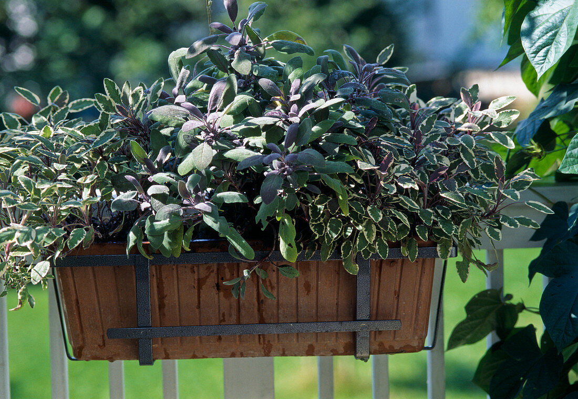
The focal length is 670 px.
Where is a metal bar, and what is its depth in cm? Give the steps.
Position in the image: (219, 258)
Edges: (57, 261), (456, 252)
Size in the image = √((456 − 57)² + (261 − 252)²) = 399 px
True size ≈ 52.0 cm
Distance from the camera = focal length × true size / size in the image = 670 × 52.0 / 399 = 87.3 cm
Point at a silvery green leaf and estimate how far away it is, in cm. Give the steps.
Position in the image: (292, 47)
Edges: (271, 44), (313, 51)
Size in the image = √((313 − 271)² + (51 − 44)²) = 43 px
True size ≈ 5.5 cm
Distance from the camera = focal length × true size / size in the image = 670 × 5.5 / 43 = 85.7 cm
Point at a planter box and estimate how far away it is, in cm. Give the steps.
Position in the image: (218, 305)
Edges: (62, 305), (429, 305)
Size in the image = 429 − 62 = 367 px
True size ≈ 49.9 cm
Distance from the camera = focal length × true size / size in the image = 670 × 49.9 / 367 = 91.1 cm
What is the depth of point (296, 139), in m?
0.765
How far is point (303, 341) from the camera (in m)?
0.925
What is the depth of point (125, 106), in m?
0.859
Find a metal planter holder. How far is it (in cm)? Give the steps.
Position in the image: (238, 330)
Edges: (56, 295), (440, 304)
Size in the image = √((440 − 56)² + (304 − 295)²) = 384 px
True size ≈ 51.3 cm
Distance from the camera = focal length × true size / size in the image = 670 × 51.3 / 384 = 89.5 cm
